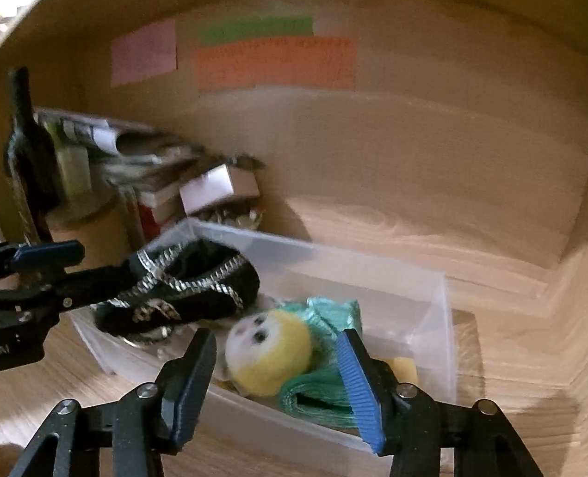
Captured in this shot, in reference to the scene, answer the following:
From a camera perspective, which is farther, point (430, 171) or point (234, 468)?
point (430, 171)

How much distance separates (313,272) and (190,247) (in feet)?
0.364

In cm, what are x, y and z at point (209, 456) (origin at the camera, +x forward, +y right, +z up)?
(14.3, -5.5, -14.5)

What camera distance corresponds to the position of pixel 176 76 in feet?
1.066

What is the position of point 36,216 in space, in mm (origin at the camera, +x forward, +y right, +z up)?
(221, -285, 35)

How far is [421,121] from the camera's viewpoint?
26.9 cm

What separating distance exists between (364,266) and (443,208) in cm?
14.7

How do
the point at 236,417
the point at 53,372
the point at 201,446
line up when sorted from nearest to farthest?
1. the point at 236,417
2. the point at 201,446
3. the point at 53,372

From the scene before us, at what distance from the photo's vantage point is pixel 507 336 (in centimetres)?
24.3

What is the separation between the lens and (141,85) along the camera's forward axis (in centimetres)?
34.4

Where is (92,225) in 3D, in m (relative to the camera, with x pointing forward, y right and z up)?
(0.222, -0.189, 0.017)

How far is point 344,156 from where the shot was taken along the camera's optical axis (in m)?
0.317

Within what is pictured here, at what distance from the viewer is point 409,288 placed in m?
0.229

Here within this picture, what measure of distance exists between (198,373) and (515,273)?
39.1cm

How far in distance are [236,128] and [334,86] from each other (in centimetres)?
13.3

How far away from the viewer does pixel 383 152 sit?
11.81 inches

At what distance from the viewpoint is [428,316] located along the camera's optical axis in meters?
0.220

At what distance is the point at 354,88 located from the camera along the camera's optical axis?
0.906ft

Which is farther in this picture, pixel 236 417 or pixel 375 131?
pixel 375 131

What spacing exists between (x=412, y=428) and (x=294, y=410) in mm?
72

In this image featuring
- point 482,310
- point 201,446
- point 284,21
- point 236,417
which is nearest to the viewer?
point 236,417

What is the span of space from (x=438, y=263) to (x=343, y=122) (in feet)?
0.680

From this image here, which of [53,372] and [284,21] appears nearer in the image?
[53,372]
